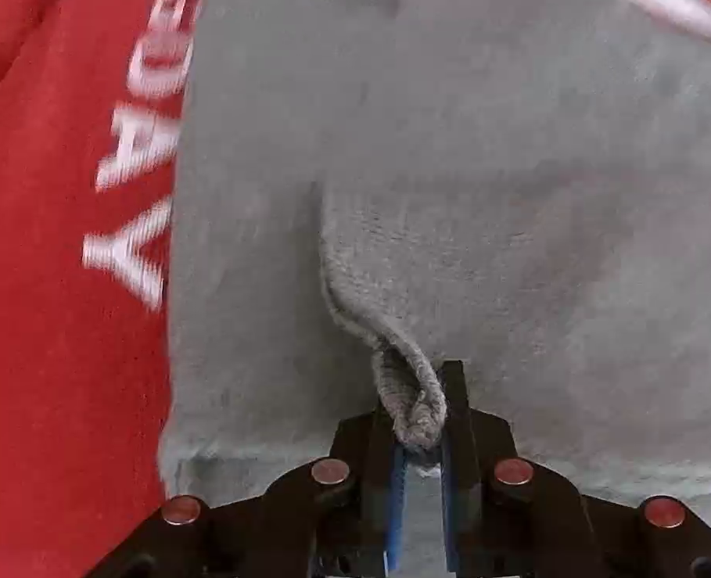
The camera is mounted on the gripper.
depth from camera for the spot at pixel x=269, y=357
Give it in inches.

5.0

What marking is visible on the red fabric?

White capital letters, including "DAY"

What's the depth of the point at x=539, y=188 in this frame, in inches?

5.8

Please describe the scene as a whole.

The photo looks down on soft grey fabric that fills most of the view, with red fabric bearing white letters along the left side. At the bottom, a black two-fingered gripper with reddish round fasteners holds a folded edge of the grey fabric.

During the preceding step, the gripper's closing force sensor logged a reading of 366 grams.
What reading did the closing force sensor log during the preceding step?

The closing force sensor logged a reading of 366 grams.

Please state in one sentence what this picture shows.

A black robotic gripper is pinching a fold of grey fabric that lies beside a red fabric with white lettering.

